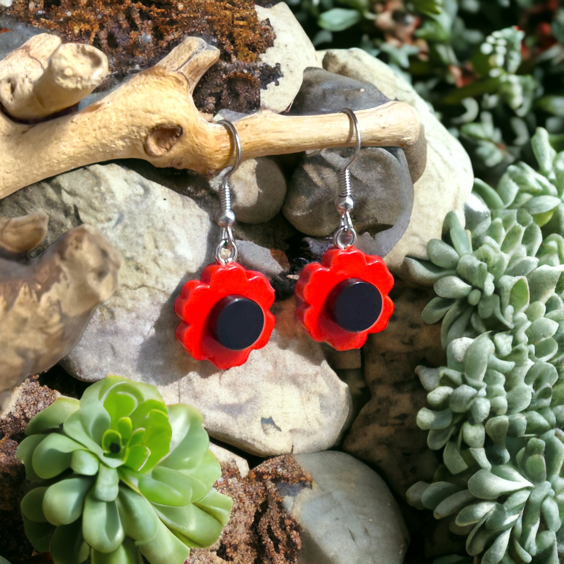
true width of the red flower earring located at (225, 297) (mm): 16
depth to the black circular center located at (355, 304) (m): 0.151
